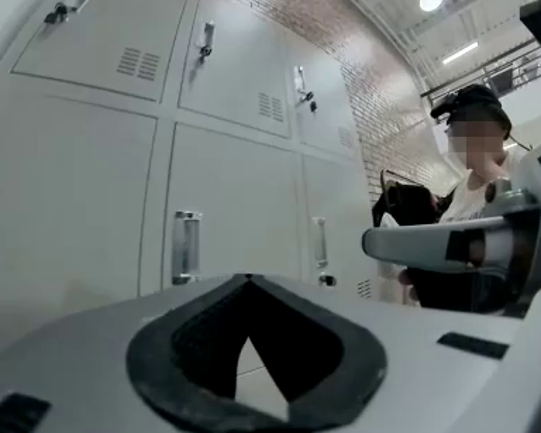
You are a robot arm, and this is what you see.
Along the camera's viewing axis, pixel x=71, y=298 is 7.7 in out.
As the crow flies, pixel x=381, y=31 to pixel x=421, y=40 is 53.9 in.
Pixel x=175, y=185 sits 11.5 in from the camera.
